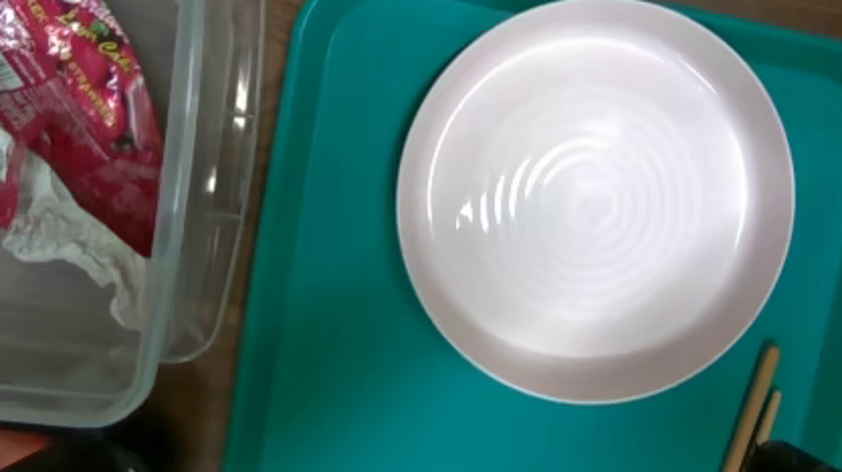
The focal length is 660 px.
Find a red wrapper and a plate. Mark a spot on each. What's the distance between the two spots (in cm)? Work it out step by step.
Red wrapper: pixel (31, 27), depth ≈ 27.0 cm
Plate: pixel (596, 182), depth ≈ 31.6 cm
Difference in the image plane ≈ 25.3 cm
Depth difference = 31.6 - 27.0 = 4.6 cm
Distance = sqrt(difference in the image plane^2 + depth difference^2) = sqrt(25.3^2 + 4.6^2) = 25.7 cm
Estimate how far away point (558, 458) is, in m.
0.332
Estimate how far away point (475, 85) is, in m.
0.304
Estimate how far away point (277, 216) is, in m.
0.305
